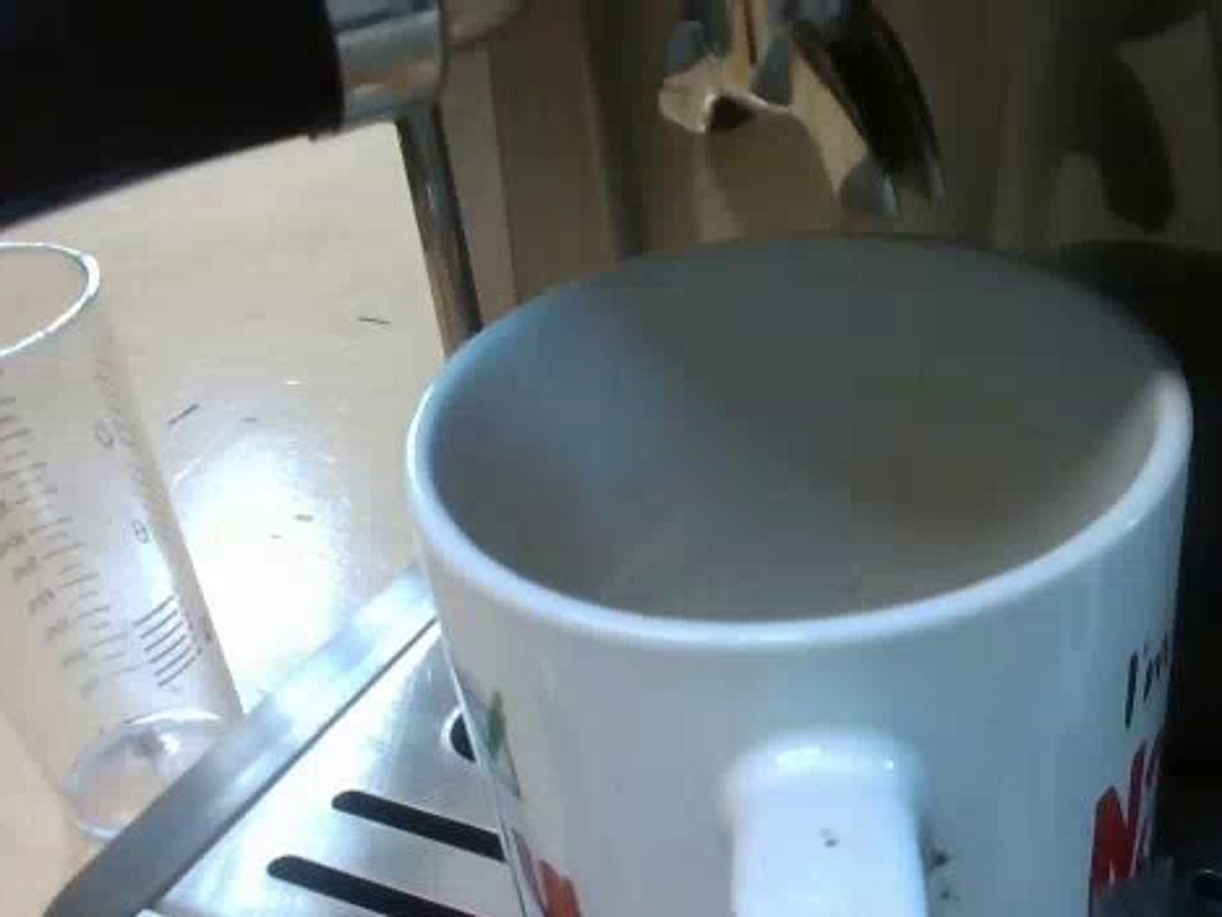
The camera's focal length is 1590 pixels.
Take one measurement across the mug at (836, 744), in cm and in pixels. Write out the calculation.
Real size ≈ 7.4 cm
Edges: (473, 744), (1158, 744)
Apparent size = 1158 - 473 = 685 px
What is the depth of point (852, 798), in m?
0.14
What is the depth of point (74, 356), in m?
0.28
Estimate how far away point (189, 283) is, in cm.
54.9
